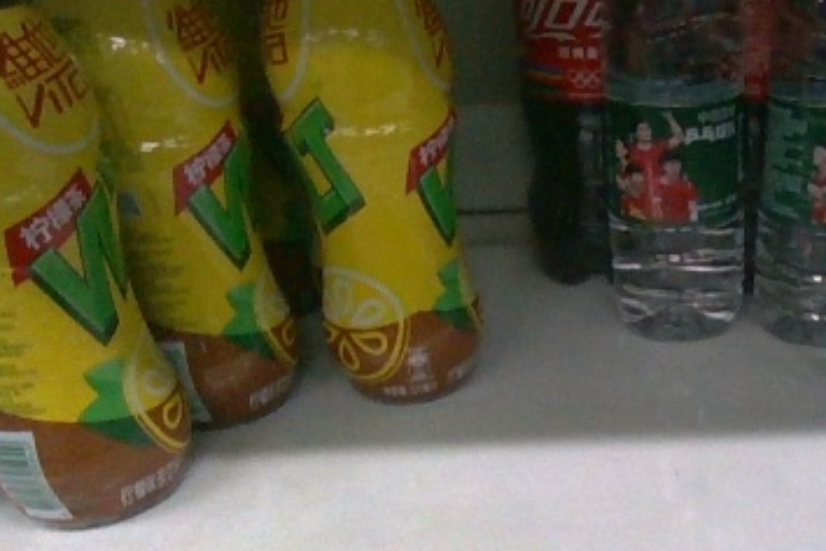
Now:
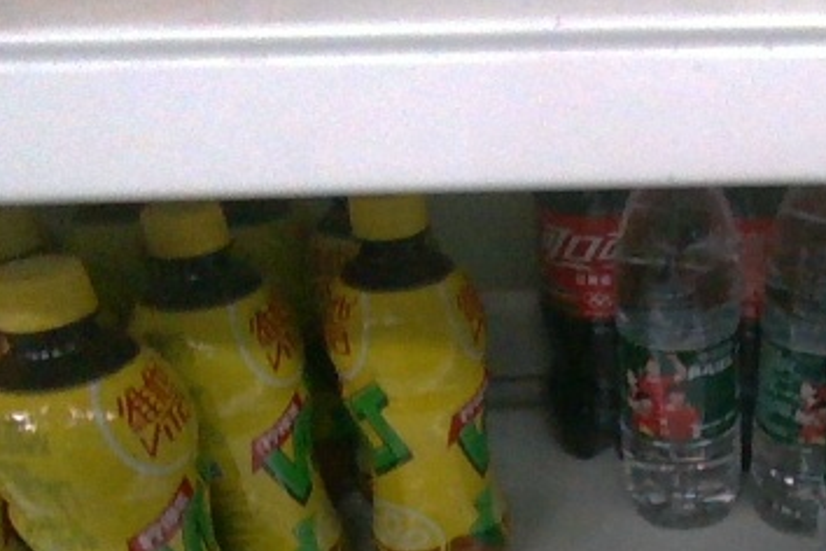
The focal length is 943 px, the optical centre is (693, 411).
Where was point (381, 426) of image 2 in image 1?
[327, 160]
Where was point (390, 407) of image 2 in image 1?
[337, 134]
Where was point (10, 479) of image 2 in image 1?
out of view
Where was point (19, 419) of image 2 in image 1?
out of view
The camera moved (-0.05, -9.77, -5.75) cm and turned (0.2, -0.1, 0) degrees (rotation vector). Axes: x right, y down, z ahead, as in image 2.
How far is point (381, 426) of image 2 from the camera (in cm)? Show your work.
Same point in image 1: (327, 160)
Lens distortion: small
Without the rotation = (327, 160) rotated by (-0.2, 0.1, 0) degrees = (329, 164)
Parallax in y = 164 - 426 = -262 px
Pixels from centre = 164 - 411 = -247 px
Depth = (focal length × move down - pixels from centre × move ahead) / parallax = (943 × (-9.77) - (-247) × (-5.75)) / (-262) = (-9213.11 - 1420.25) / (-262) = -10633.36 / (-262) = 40.6 cm
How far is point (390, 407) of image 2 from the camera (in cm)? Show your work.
Same point in image 1: (337, 134)
Lens distortion: small
Without the rotation = (337, 134) rotated by (-0.2, 0.1, 0) degrees = (339, 138)
Parallax in y = 138 - 407 = -269 px
Pixels from centre = 138 - 411 = -273 px
Depth = (focal length × move down - pixels from centre × move ahead) / parallax = (943 × (-9.77) - (-273) × (-5.75)) / (-269) = (-9213.11 - 1569.75) / (-269) = -10782.86 / (-269) = 40.1 cm
